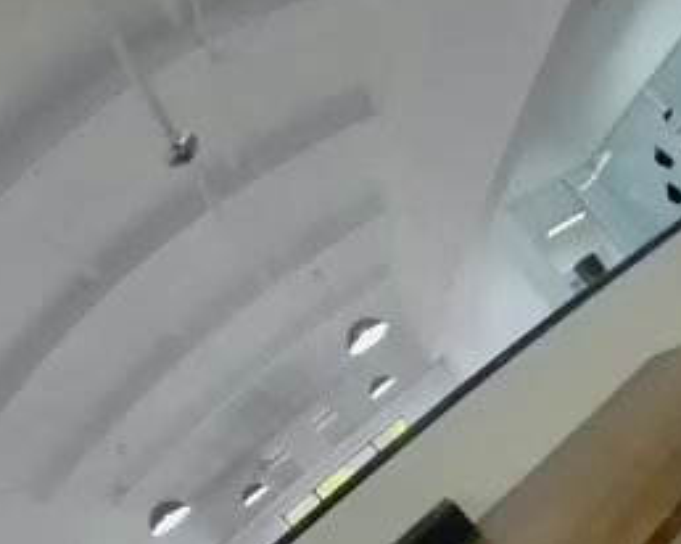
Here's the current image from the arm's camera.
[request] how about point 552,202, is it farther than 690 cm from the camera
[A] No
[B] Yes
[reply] [A]
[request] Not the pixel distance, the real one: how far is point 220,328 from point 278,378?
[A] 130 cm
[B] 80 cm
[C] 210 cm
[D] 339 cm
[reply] [A]
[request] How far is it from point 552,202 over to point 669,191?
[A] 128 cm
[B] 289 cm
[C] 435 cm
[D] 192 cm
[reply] [A]
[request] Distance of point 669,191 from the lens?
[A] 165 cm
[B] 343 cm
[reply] [B]
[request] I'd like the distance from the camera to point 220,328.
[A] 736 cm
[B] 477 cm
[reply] [B]
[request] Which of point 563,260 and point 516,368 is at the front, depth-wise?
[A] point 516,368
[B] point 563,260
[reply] [A]
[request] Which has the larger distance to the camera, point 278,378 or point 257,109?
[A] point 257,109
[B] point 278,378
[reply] [B]
